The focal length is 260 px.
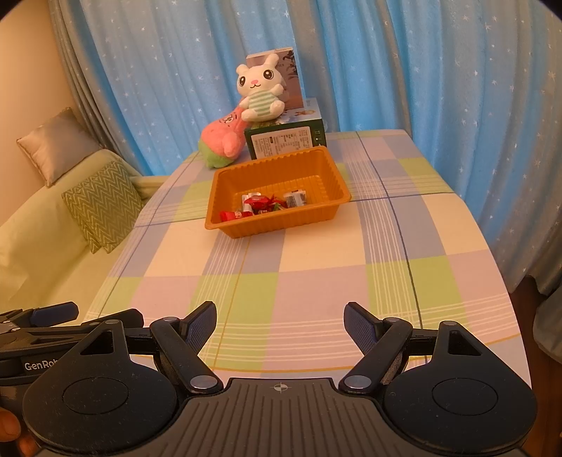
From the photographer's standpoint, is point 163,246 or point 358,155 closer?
point 163,246

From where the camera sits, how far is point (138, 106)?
1139mm

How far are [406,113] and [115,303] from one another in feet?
3.18

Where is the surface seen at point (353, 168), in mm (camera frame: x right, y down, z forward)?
(186, -190, 635)

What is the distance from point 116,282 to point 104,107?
4.213ft

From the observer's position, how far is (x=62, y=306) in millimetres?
186

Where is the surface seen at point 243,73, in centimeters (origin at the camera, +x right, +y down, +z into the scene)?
(-9.9, -45.4, 59.6)

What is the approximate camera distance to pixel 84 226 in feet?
3.69

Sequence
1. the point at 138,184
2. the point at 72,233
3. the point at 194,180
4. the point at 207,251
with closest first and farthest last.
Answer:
the point at 207,251 → the point at 194,180 → the point at 72,233 → the point at 138,184

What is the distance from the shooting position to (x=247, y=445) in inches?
1.50

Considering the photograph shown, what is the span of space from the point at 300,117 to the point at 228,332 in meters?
0.53

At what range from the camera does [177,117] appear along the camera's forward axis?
1.13 m

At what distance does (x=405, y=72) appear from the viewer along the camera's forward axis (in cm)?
63.9

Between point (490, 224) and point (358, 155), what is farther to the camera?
point (490, 224)

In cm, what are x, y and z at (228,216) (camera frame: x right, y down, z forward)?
(-10.4, -5.4, 51.2)

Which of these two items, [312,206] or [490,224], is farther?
[490,224]

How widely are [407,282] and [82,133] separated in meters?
1.80

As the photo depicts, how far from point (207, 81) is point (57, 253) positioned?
1149 mm

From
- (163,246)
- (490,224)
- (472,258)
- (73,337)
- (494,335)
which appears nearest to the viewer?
(73,337)

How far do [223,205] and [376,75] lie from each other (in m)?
0.69

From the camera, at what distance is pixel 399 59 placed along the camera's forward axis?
59.3 centimetres

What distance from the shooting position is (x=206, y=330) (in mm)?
110

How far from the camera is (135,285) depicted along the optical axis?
49.0cm
